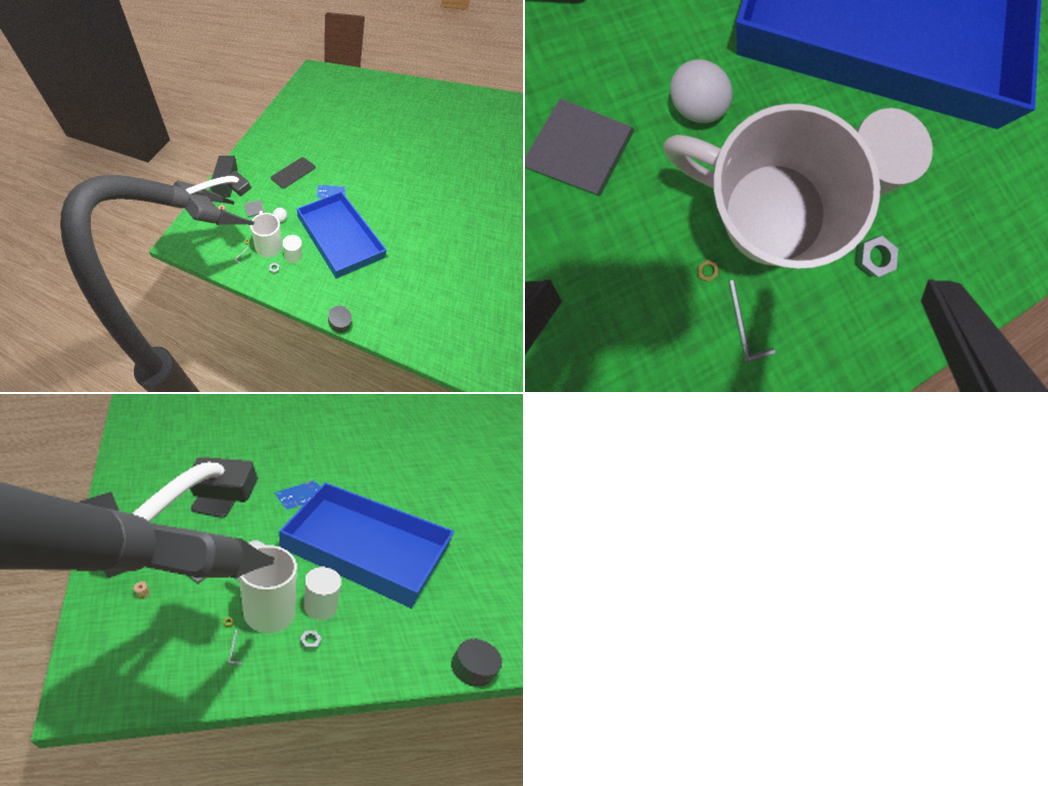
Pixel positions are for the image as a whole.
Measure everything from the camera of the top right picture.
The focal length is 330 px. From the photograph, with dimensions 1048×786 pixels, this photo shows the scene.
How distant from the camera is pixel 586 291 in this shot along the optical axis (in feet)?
0.72

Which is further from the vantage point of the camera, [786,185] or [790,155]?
[786,185]

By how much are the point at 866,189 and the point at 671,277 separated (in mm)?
148

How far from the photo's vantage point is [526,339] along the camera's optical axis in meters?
0.07

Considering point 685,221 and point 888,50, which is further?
point 888,50

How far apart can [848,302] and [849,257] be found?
3.3 centimetres

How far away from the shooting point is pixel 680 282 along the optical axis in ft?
0.75

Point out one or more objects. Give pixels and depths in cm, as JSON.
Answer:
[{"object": "mug", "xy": [788, 185], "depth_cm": 25.0}, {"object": "tile", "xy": [579, 147], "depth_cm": 23.1}, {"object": "hex key", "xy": [742, 328], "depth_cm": 22.6}, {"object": "cylinder", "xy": [897, 147], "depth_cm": 20.7}, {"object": "tray", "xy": [908, 40], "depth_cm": 29.2}, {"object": "ball", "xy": [701, 90], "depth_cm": 21.6}]

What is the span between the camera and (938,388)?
0.89m

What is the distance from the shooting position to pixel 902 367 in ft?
0.79

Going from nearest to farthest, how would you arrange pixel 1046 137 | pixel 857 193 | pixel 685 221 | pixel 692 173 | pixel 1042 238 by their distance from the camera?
1. pixel 857 193
2. pixel 692 173
3. pixel 685 221
4. pixel 1042 238
5. pixel 1046 137

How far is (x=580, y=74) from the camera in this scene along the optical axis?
0.25 metres

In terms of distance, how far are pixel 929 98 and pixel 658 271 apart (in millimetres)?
247

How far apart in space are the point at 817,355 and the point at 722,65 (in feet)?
0.76

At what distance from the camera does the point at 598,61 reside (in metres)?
0.25

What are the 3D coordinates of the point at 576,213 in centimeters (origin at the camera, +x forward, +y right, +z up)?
(22.9, -14.5, -1.2)

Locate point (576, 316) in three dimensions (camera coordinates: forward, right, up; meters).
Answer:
(0.216, -0.138, -0.079)

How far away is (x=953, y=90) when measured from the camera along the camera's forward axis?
25.2 cm
